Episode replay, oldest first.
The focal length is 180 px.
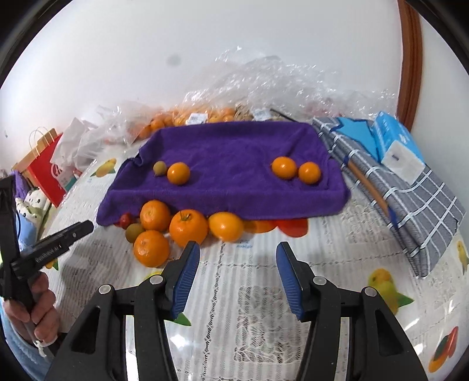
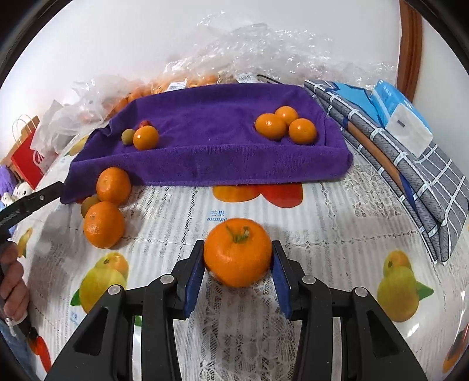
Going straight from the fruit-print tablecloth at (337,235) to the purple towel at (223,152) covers twelve centimetres.
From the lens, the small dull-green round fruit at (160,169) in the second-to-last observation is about twenty-eight centimetres away.
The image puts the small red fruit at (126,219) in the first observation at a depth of twenty-one centimetres.
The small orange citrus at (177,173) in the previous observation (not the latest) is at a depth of twenty-five centimetres.
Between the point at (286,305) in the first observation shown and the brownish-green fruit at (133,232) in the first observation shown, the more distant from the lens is the brownish-green fruit at (133,232) in the first observation shown.
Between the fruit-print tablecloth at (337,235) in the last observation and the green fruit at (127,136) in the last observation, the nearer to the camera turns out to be the fruit-print tablecloth.
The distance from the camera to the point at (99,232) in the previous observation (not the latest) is twenty-two centimetres.
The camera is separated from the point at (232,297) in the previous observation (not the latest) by sixteen centimetres.
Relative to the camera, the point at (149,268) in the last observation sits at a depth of twelve centimetres.
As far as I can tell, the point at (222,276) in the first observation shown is seventeen centimetres from the camera.
